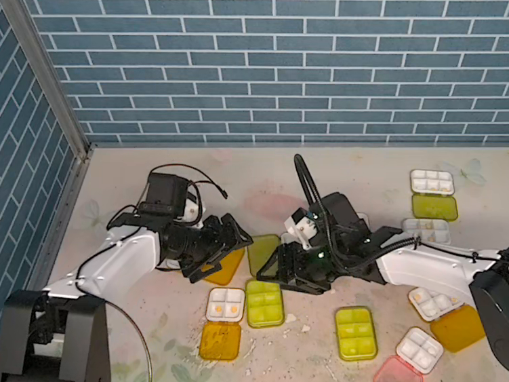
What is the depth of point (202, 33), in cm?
103.3
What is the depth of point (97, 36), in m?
1.037
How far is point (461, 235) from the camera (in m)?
1.073
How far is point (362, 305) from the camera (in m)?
0.963
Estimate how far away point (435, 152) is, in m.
1.261
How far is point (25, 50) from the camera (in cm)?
102.5
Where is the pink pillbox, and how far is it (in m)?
(419, 351), 0.898 m
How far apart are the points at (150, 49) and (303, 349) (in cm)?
68.9
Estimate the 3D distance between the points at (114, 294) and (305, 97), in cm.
72.3
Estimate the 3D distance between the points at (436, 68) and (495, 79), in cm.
14.1
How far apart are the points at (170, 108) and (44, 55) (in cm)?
28.2
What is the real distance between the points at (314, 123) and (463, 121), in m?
0.367
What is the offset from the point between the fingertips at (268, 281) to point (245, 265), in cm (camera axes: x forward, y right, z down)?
10.1, -5.3, -1.3
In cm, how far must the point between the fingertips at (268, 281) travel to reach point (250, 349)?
12.7
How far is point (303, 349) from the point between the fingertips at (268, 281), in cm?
14.0
